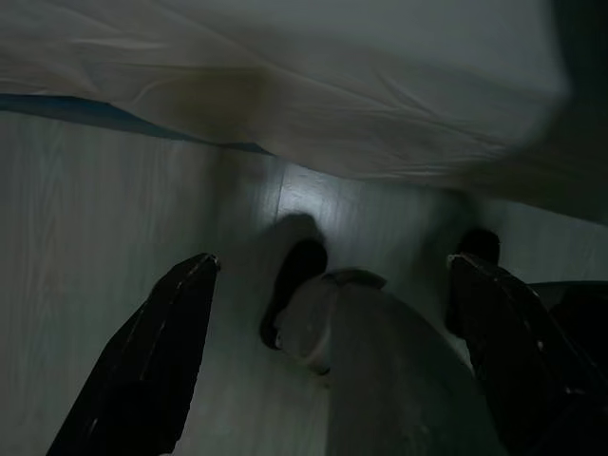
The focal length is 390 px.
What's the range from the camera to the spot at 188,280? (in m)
Approximately 0.090m.

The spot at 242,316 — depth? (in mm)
I'd say 627mm.

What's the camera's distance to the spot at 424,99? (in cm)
That's 20.2cm.

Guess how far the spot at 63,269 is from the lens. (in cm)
I'd estimate 59.9cm.

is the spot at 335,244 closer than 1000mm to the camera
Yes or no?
yes

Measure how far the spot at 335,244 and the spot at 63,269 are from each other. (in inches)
That's roughly 16.9in.

